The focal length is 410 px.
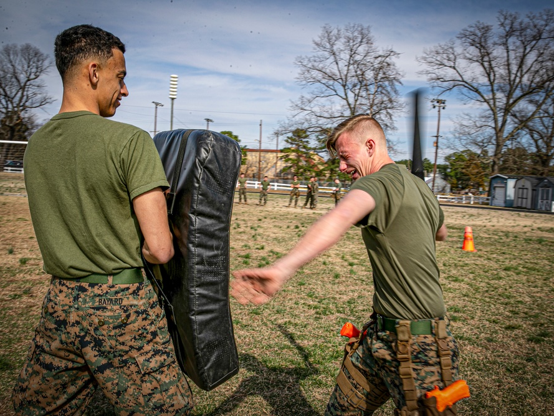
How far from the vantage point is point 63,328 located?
5.91 ft

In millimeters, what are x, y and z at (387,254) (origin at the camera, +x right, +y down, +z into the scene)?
(567, 236, 2083)

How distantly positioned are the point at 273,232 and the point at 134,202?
39.0ft

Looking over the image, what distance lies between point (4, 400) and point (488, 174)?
5380 centimetres

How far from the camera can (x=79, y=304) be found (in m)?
1.79

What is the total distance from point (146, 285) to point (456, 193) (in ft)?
207

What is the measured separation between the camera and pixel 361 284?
762 centimetres

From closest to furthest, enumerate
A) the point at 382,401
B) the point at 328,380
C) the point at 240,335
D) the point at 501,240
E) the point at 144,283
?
the point at 144,283 < the point at 382,401 < the point at 328,380 < the point at 240,335 < the point at 501,240

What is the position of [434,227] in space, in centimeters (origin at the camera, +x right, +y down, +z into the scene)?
(86, 11, 223)

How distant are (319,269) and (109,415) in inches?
233

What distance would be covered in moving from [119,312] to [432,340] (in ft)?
4.95

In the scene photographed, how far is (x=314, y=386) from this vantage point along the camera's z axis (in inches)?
156

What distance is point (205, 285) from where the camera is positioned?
2023 mm

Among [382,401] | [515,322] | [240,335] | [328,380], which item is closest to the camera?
[382,401]

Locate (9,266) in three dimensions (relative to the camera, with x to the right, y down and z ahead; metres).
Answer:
(-4.97, 1.09, 7.62)

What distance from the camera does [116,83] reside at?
196cm

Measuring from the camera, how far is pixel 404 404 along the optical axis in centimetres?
201

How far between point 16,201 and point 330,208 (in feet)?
57.8

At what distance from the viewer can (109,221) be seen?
1794 mm

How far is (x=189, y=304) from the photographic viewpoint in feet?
6.60

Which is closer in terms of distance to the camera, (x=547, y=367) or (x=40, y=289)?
(x=547, y=367)

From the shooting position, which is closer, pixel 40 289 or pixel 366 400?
pixel 366 400

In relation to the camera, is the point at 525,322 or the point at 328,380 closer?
the point at 328,380
